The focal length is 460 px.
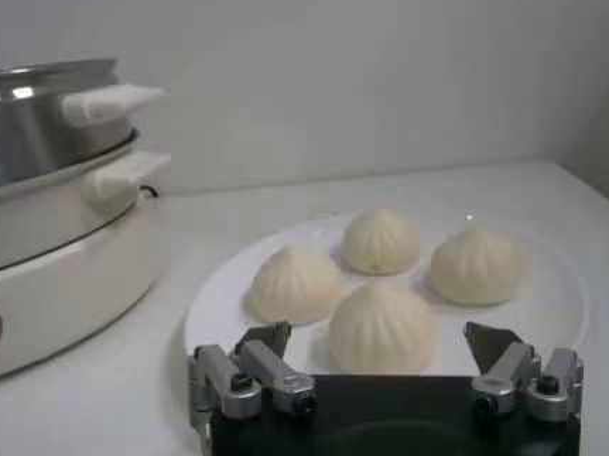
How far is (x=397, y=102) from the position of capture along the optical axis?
0.692 metres

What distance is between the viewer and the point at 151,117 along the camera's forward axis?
73.5cm

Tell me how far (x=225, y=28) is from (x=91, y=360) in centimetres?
48.0

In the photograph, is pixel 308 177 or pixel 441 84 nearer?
pixel 441 84

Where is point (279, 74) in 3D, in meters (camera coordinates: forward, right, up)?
(0.690, -0.036, 0.228)

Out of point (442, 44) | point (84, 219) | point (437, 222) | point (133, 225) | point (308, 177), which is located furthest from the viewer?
point (308, 177)

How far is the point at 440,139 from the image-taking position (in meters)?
0.710

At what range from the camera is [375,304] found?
0.321 metres

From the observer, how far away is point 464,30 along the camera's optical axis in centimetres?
64.1

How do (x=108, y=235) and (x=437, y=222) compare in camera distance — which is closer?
(x=108, y=235)

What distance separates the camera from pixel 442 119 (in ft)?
2.288

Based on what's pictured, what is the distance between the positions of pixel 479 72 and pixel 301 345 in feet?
1.676

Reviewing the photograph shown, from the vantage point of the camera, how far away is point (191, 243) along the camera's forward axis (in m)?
0.594

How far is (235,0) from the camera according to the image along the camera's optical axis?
654 mm

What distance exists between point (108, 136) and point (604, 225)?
52.4cm

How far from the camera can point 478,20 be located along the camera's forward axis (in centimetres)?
63.3

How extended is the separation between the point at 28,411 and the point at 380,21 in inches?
23.58

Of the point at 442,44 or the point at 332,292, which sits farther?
the point at 442,44

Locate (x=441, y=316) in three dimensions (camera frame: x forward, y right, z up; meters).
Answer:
(0.373, 0.114, -0.074)

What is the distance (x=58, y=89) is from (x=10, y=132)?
0.047 metres

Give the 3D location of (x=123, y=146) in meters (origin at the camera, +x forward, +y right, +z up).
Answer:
(0.431, -0.159, 0.073)

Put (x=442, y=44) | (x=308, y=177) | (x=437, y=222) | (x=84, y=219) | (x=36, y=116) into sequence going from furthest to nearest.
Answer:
(x=308, y=177) > (x=442, y=44) > (x=437, y=222) > (x=84, y=219) > (x=36, y=116)

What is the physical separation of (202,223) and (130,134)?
0.214 metres
